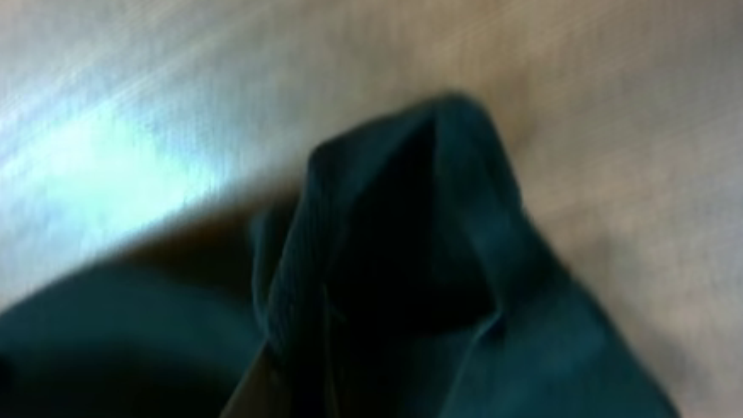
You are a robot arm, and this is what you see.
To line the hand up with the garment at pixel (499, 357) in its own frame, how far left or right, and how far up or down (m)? You'd move 0.071 m to the right and 0.092 m down.
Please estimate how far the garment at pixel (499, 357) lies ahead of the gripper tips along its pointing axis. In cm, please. Roughly 9.3 cm.
